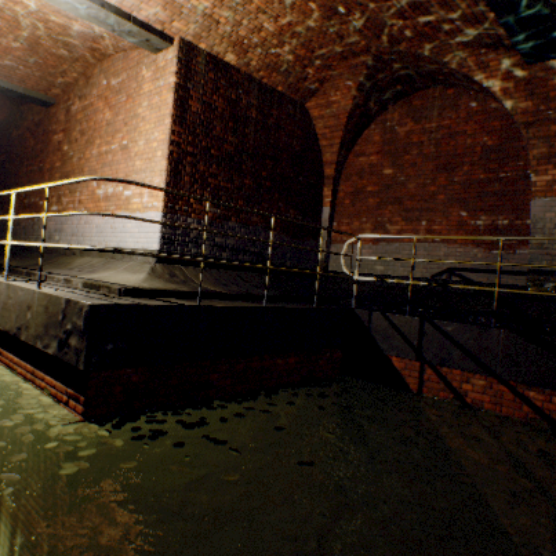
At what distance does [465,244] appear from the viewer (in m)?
9.24

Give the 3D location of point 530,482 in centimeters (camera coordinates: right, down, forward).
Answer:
(331, 270, 639)

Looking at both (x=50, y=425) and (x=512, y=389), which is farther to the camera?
(x=512, y=389)

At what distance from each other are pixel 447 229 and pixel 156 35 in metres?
6.71

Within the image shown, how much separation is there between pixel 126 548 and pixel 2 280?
391 centimetres

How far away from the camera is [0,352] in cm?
599

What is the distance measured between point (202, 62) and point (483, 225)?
20.3ft

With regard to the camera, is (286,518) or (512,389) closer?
(512,389)

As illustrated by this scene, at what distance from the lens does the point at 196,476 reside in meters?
5.58

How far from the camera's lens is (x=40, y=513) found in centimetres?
483

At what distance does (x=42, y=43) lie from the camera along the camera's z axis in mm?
8500

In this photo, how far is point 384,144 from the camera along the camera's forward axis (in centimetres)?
1045

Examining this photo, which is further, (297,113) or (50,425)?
(297,113)

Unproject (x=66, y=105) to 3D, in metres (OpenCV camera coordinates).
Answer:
(-5.22, -4.27, 10.23)

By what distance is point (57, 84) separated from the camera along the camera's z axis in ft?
33.1

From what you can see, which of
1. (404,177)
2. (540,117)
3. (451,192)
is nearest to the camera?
(540,117)

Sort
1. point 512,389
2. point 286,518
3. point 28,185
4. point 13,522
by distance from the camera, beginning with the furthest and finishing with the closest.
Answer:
point 28,185 > point 286,518 > point 512,389 > point 13,522

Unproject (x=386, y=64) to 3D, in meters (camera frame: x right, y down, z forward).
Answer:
(2.07, -4.21, 8.83)

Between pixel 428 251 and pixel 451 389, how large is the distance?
3.50 metres

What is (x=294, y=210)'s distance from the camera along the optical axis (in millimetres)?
10319

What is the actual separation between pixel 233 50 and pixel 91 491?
24.5ft

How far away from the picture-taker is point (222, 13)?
707cm

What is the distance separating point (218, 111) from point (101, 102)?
2.86 meters
